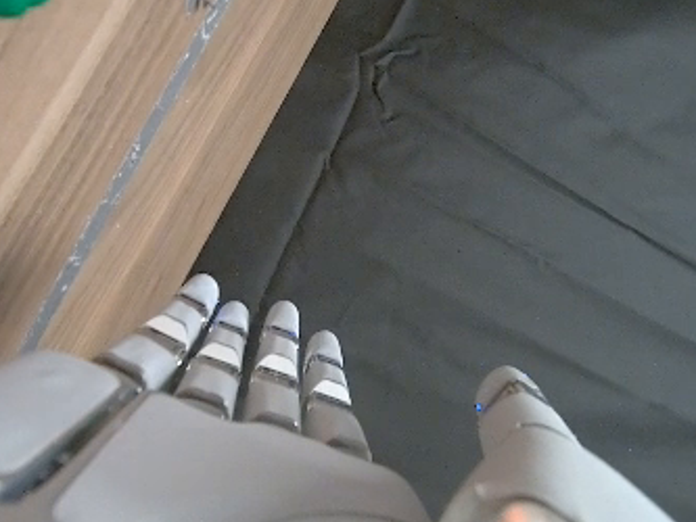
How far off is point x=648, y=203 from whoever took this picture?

59.4 centimetres

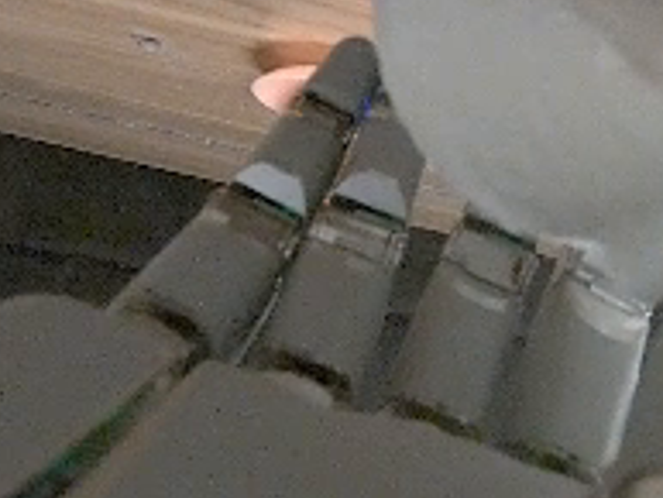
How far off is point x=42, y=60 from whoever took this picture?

40.4 centimetres

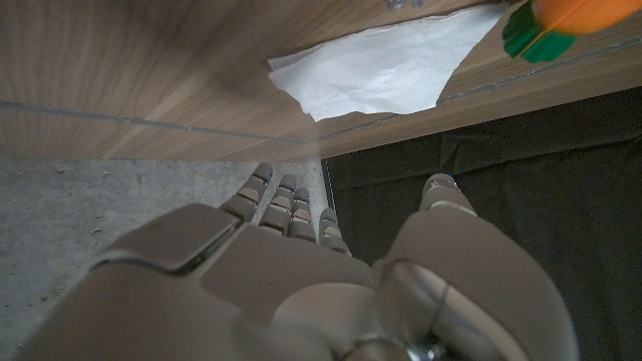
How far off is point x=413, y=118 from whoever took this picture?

36.8 centimetres

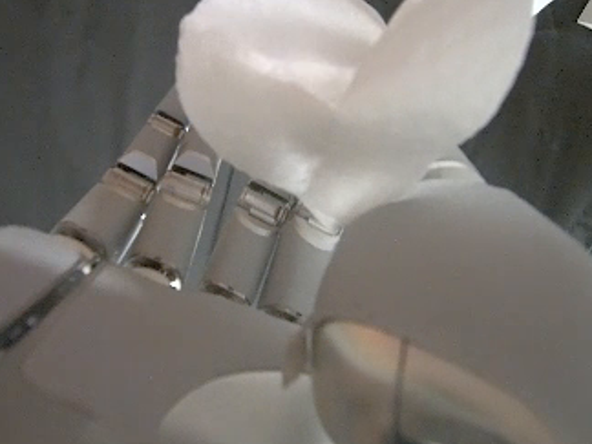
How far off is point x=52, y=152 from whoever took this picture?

54.0 centimetres

